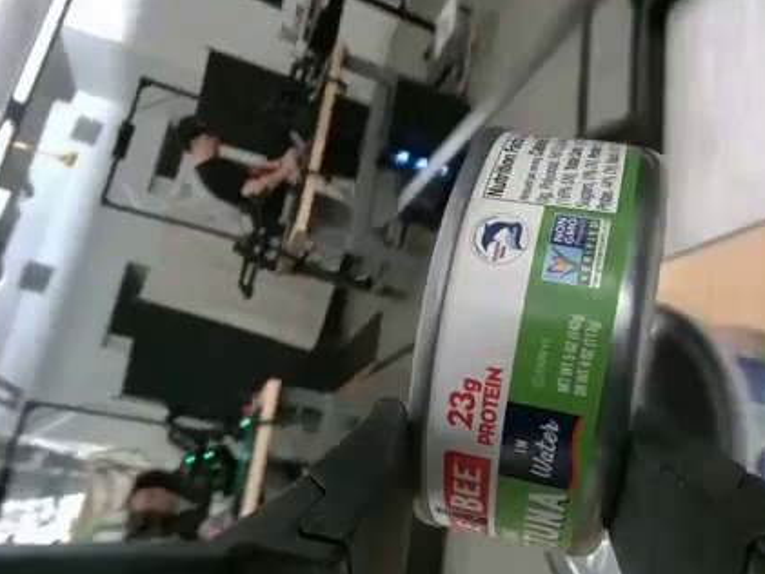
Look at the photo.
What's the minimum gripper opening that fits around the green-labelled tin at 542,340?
Something like 3.4 cm.
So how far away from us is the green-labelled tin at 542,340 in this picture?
Somewhere near 8.7 cm.
